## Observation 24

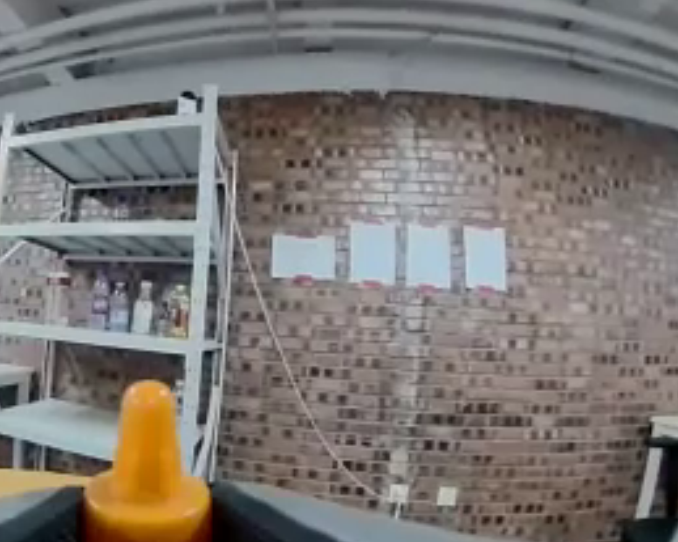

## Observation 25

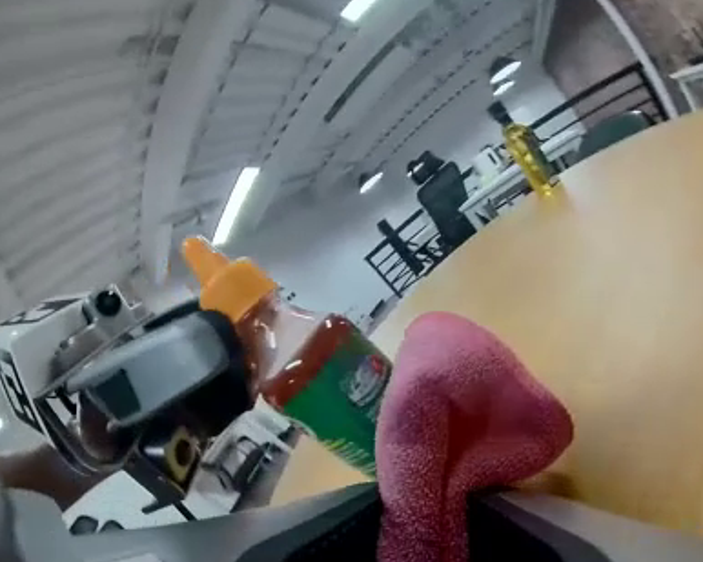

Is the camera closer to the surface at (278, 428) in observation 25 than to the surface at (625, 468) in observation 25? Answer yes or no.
no
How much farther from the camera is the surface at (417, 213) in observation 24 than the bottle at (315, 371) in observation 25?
6.5 feet
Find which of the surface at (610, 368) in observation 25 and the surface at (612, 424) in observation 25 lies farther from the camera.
the surface at (610, 368) in observation 25
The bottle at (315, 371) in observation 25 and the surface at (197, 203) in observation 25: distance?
around 13.7 feet
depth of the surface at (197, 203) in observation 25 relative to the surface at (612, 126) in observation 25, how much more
around 10.3 feet
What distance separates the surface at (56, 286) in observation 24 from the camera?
around 4.4 feet
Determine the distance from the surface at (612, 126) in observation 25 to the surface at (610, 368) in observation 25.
around 2.6 feet
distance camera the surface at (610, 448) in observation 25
around 0.2 feet
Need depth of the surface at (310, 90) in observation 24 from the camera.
around 7.0 feet
